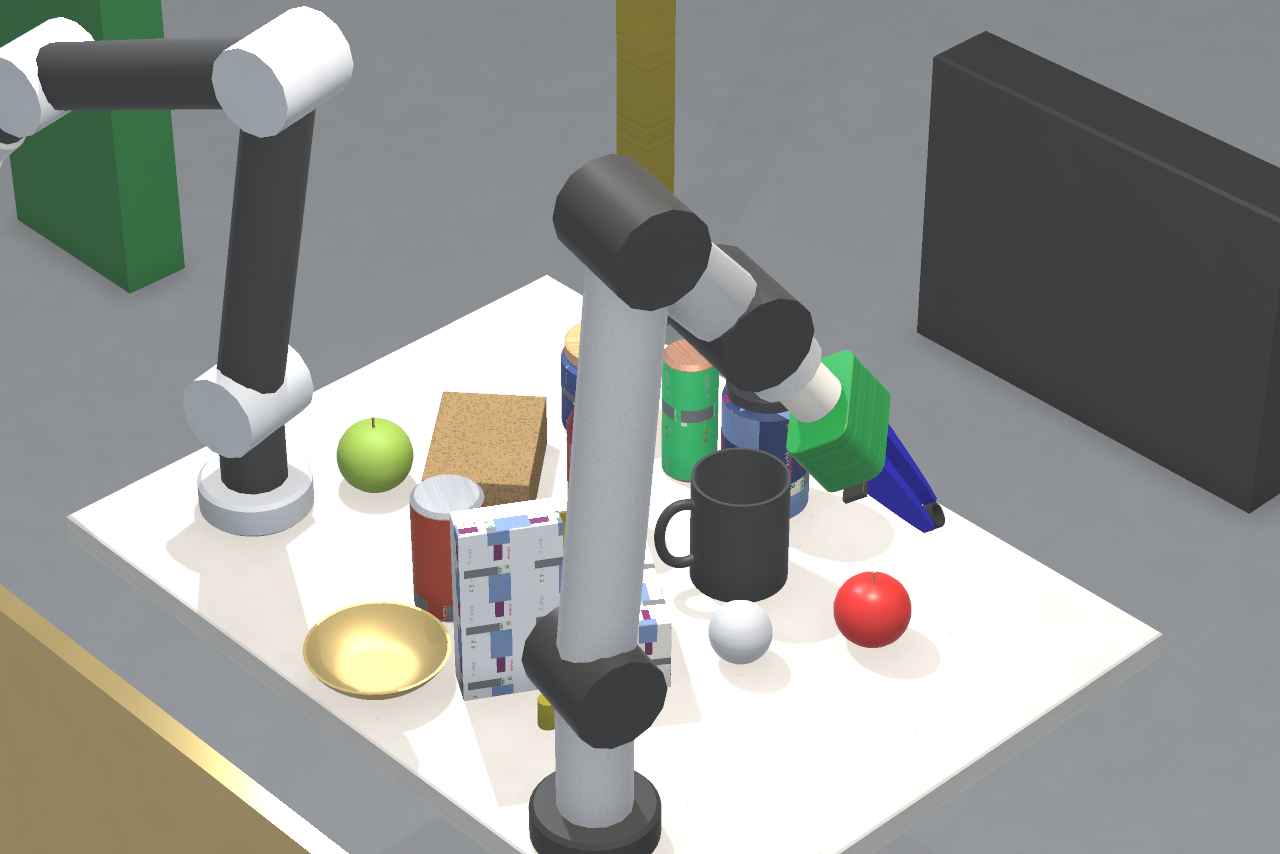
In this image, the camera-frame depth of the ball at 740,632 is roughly 2.93 m.
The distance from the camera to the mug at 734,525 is 2.99 m.
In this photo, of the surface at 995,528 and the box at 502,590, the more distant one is the surface at 995,528.
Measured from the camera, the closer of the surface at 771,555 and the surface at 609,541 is the surface at 609,541.
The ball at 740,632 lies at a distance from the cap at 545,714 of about 0.19 m.
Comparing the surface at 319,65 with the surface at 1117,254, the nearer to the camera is the surface at 319,65.
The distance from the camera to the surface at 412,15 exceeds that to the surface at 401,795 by 1.48 m.
